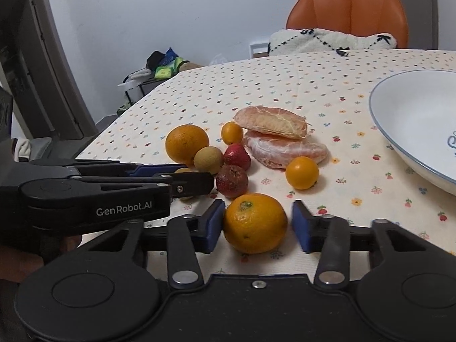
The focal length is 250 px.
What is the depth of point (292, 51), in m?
0.842
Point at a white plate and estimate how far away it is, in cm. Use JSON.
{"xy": [451, 124], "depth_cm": 20.1}
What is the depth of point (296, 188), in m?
0.187
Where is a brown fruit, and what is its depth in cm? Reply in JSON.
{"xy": [232, 180], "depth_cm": 18.8}
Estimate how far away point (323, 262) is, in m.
0.065
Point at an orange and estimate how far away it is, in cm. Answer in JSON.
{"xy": [254, 222], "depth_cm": 12.1}
